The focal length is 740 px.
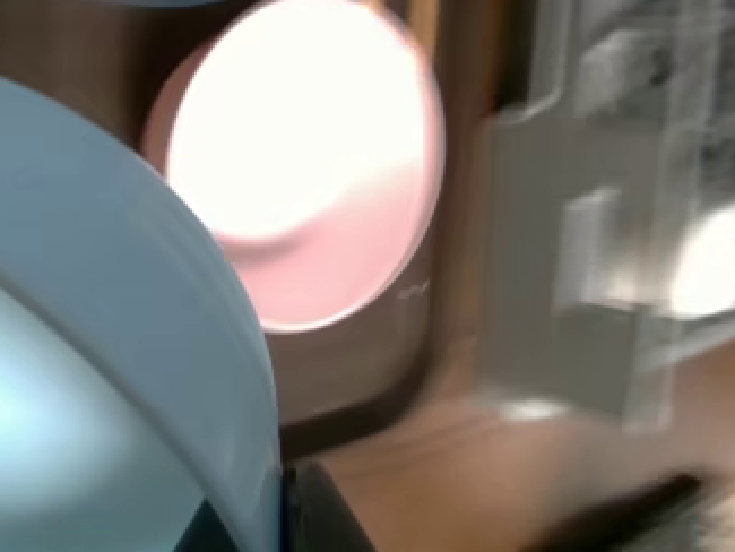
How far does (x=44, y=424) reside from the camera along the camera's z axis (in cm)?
13.6

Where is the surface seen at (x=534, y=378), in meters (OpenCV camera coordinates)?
(0.082, 0.051, 0.390)

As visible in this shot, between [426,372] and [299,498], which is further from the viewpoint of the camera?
[426,372]

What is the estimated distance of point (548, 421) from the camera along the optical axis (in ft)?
1.577

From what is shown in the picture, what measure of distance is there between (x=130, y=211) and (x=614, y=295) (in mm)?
306

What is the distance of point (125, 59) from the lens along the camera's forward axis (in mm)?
253

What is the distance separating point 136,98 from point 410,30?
0.454 ft

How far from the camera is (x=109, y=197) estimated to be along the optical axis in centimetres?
9.0

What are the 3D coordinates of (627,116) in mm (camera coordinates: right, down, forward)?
(115, -72, 343)

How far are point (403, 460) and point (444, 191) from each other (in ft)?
0.472

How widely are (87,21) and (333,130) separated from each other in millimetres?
107

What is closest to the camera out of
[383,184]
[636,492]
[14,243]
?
[14,243]

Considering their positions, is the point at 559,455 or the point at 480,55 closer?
the point at 480,55

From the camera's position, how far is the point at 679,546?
0.595 m

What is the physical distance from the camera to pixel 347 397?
36.3 cm

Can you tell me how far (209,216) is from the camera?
11.20 inches

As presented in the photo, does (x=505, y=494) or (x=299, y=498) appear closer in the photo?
(x=299, y=498)

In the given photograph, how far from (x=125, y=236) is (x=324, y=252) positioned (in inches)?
8.53

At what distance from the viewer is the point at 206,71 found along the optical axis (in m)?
0.258

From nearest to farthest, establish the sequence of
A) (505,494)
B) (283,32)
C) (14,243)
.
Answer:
(14,243)
(283,32)
(505,494)

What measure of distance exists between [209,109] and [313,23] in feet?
0.166

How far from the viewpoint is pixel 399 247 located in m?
0.295

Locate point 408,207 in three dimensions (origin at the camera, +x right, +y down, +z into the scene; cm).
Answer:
(1.5, -2.8, 29.9)
